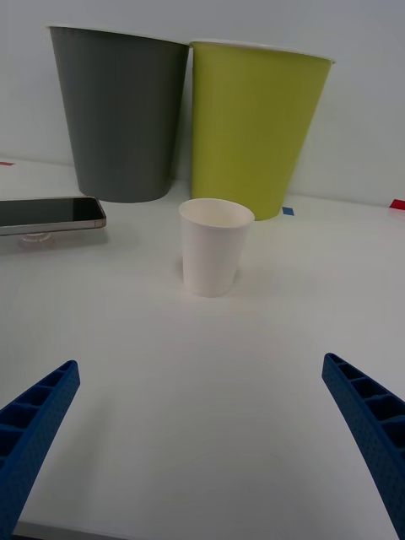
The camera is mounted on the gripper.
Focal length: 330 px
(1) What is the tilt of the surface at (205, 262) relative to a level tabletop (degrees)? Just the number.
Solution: 79
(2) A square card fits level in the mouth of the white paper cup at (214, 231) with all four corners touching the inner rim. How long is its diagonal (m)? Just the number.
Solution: 0.064
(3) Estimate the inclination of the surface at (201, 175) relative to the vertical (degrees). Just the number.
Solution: 6
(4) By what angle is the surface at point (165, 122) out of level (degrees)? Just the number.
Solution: 82
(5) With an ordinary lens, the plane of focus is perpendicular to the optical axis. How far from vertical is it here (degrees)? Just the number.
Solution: 31
